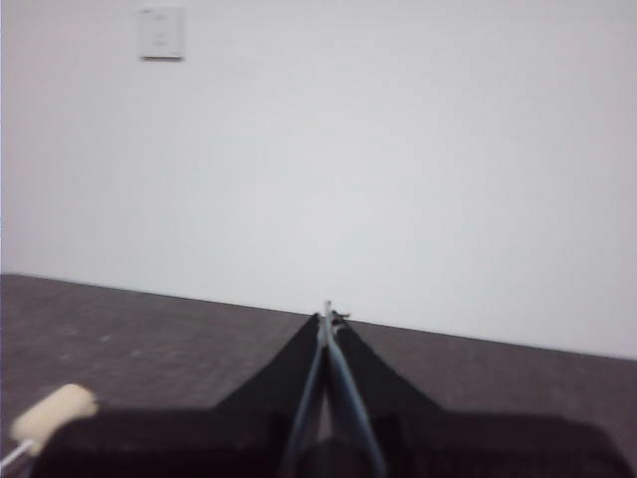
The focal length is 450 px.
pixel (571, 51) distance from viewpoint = 688 mm
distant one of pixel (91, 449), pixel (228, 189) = pixel (228, 189)
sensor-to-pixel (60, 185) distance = 926 mm
